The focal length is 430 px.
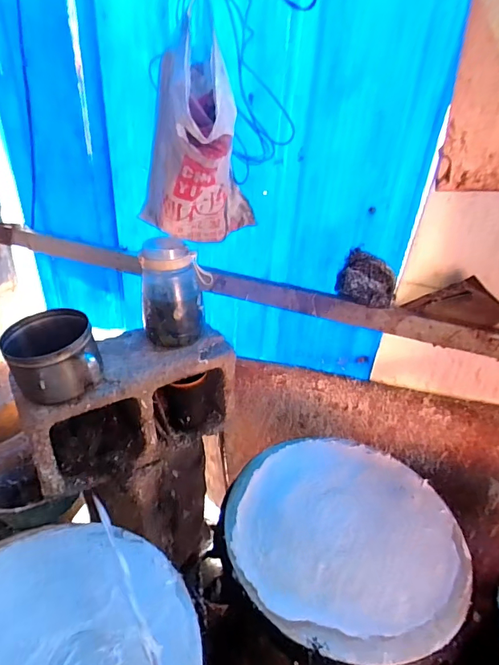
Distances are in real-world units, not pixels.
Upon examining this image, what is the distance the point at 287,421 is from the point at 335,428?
123 mm

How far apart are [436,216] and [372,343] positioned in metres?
0.295

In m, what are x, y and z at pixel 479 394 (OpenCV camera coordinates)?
(0.473, 0.127, 0.874)

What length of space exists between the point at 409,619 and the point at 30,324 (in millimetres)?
709

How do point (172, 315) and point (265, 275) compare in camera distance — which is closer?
point (172, 315)

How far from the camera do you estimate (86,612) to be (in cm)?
52.7

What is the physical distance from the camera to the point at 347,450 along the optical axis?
0.808 metres

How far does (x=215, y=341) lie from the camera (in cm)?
85.5

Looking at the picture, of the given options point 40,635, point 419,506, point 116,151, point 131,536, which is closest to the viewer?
point 40,635

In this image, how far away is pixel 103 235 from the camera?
1.000 m

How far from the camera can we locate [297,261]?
2.857ft

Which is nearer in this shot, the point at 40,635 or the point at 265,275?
the point at 40,635

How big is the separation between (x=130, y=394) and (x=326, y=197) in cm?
49.7

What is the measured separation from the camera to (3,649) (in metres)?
0.481

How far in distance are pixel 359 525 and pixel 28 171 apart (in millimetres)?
1006

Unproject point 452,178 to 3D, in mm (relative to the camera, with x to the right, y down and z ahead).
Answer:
(306, -233, 643)

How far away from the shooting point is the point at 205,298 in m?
0.998

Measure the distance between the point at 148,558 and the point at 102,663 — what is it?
13.0 cm

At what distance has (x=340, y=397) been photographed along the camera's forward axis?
3.214 ft

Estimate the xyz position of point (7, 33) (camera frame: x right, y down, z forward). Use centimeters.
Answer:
(-47.8, -58.9, 83.9)

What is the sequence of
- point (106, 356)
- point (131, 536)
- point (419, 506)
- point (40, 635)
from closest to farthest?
1. point (40, 635)
2. point (131, 536)
3. point (419, 506)
4. point (106, 356)

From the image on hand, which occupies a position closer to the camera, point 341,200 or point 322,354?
point 341,200

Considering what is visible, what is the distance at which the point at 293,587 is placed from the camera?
1.934 ft
